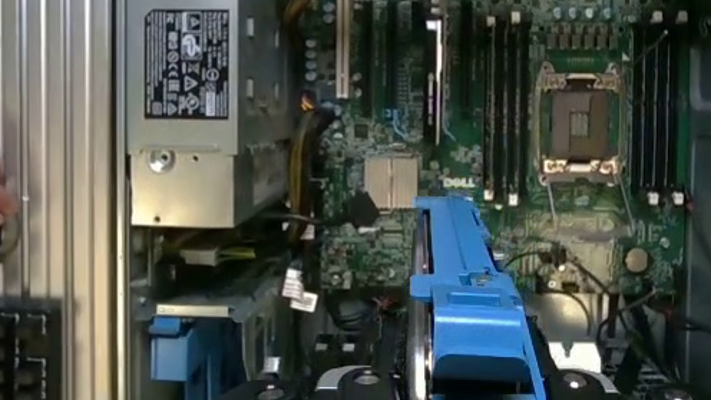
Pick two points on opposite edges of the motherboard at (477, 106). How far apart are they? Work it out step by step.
Real size: about 31.6 cm
Edges: (304, 106), (687, 106)
Size in the image = 687 - 304 = 383 px
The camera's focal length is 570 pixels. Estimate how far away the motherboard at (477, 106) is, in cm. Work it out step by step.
Distance from the camera = focal length * real size / size in the image = 570 * 31.6 / 383 = 47.0 cm
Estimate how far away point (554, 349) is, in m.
0.40
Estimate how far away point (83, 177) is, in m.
0.51
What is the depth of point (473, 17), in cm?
47.2
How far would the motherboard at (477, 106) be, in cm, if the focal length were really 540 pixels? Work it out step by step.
Distance from the camera = focal length * real size / size in the image = 540 * 31.6 / 383 = 44.6 cm
